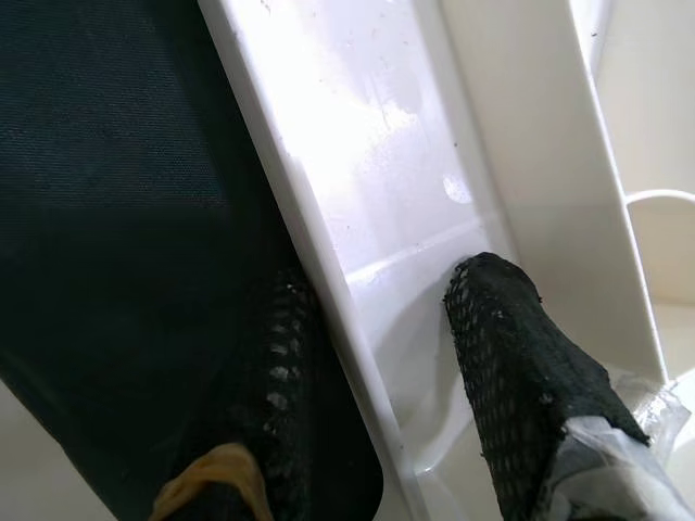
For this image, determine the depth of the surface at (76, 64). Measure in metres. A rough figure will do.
0.08 m
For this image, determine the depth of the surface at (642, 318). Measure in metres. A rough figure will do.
0.09 m
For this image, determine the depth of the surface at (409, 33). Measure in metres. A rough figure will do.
0.10 m
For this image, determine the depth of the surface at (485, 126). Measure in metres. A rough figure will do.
0.11 m
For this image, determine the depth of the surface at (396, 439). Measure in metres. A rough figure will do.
0.08 m
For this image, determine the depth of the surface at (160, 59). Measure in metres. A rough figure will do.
0.08 m
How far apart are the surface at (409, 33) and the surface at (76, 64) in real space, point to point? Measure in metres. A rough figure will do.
0.07 m
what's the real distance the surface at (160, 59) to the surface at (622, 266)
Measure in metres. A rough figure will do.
0.10 m
